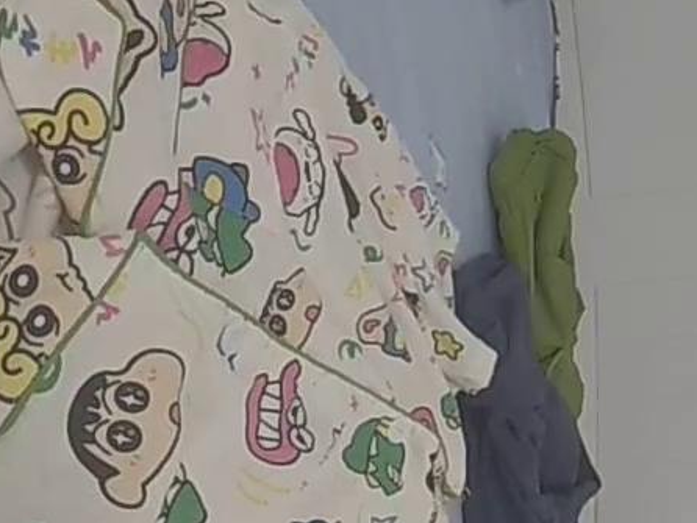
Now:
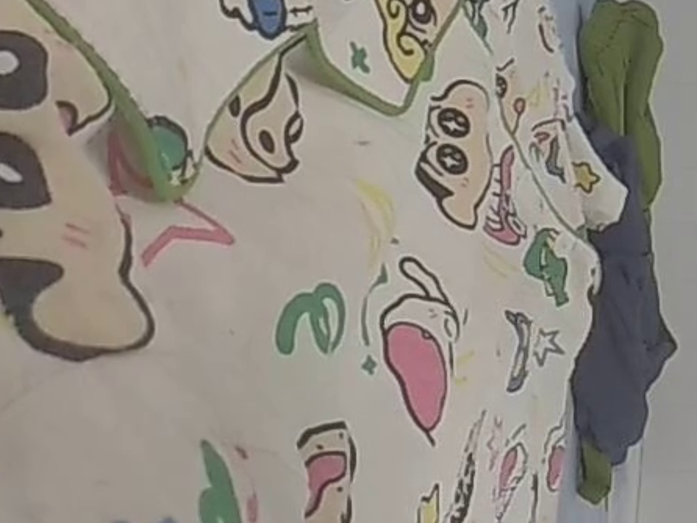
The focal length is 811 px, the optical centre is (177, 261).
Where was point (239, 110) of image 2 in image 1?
out of view
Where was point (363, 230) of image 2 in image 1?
out of view
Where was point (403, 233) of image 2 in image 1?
out of view
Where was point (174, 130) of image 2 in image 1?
out of view
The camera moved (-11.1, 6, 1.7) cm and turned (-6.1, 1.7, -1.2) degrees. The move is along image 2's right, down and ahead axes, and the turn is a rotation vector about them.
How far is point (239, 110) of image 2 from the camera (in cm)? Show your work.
Same point in image 1: out of view, so can't triangulate
Estimated depth ~ 16.0 cm
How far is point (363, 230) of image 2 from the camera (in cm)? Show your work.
Same point in image 1: out of view, so can't triangulate
Estimated depth ~ 17.2 cm
